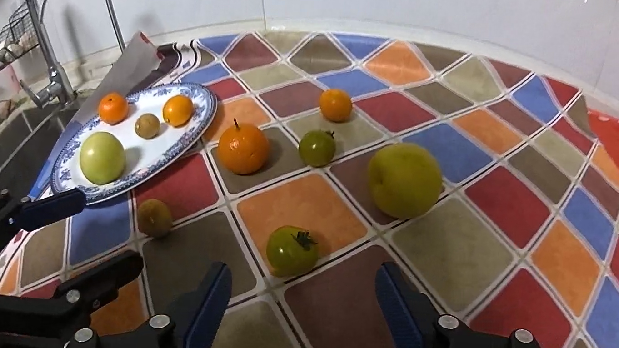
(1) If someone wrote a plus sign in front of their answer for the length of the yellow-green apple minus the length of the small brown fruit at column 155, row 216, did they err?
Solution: No
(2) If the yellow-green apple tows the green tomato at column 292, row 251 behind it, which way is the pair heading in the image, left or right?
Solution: Right
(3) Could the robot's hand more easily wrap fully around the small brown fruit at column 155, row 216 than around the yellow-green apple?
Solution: Yes
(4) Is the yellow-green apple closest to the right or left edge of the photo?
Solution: Right
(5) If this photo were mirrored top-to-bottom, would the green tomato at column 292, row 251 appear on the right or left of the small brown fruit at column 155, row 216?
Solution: Right
